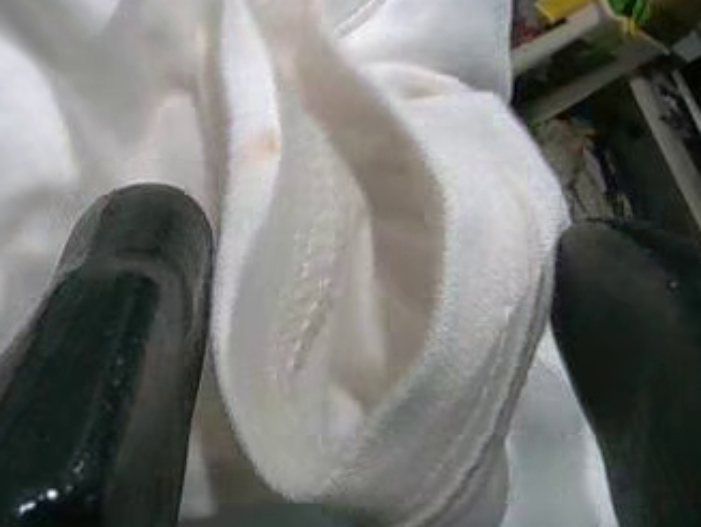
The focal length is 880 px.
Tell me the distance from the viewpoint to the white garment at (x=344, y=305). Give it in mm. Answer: Around 102 mm
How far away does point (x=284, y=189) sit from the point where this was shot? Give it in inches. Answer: Around 4.2 in
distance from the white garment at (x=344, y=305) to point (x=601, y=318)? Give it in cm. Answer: Around 2.9 cm
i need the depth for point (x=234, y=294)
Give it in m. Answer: Around 0.093 m
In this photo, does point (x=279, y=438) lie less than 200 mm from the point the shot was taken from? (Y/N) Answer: Y
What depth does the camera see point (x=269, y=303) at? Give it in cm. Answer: Around 9.7 cm
